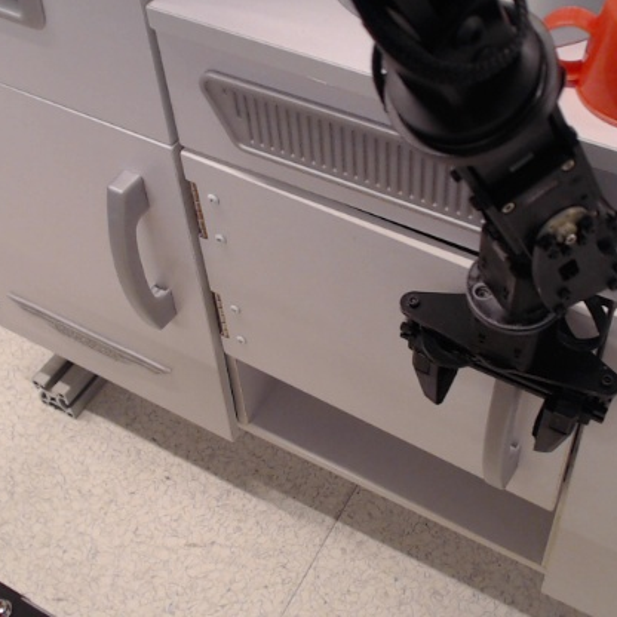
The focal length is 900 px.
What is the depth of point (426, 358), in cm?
41.8
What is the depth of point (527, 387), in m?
0.413
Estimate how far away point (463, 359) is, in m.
0.422
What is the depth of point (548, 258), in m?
0.304
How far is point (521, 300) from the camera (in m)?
0.339
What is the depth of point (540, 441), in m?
0.429
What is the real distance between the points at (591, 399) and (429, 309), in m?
0.082
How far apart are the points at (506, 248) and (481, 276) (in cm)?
3.0
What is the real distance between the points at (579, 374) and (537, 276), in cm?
9.3
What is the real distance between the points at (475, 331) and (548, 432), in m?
0.070
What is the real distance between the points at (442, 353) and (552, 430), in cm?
6.1
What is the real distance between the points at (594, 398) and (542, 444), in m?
0.047
